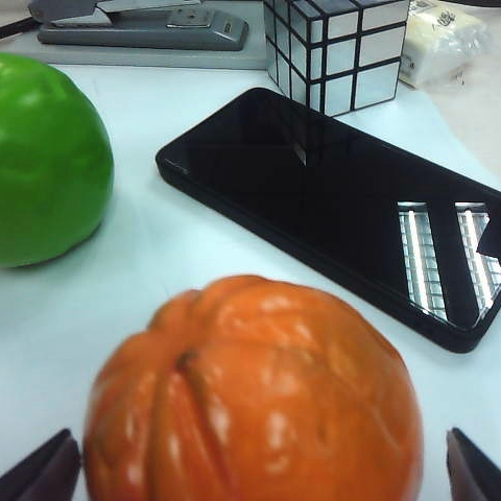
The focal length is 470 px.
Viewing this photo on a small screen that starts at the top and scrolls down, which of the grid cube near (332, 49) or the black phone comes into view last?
the black phone

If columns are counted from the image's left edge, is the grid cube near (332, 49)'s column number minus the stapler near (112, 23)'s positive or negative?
positive

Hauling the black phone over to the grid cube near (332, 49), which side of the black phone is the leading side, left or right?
left

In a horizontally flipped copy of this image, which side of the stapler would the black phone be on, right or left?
left

